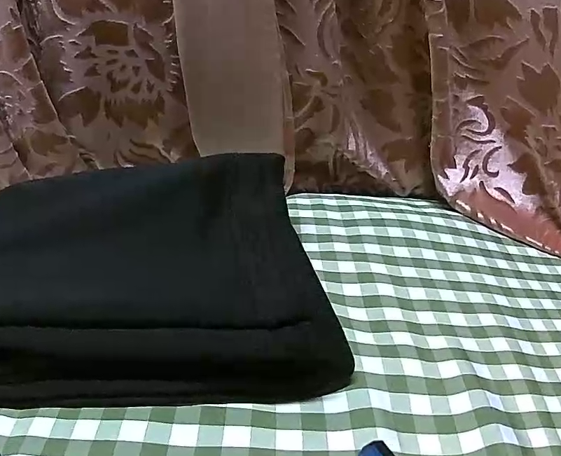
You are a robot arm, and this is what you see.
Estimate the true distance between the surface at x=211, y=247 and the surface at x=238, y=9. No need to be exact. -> 0.23 metres
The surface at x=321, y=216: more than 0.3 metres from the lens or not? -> yes
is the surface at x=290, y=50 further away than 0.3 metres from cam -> yes
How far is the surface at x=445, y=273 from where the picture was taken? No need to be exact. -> 0.38 metres
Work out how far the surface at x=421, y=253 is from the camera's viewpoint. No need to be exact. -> 0.40 metres
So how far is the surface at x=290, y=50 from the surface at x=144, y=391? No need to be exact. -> 0.33 metres
